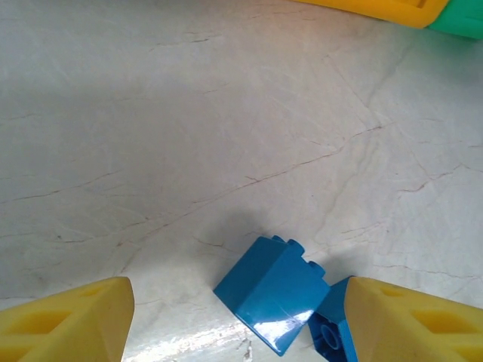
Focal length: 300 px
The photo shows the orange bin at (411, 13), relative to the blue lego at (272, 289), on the right.
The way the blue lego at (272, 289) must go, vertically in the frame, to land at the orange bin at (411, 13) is up.
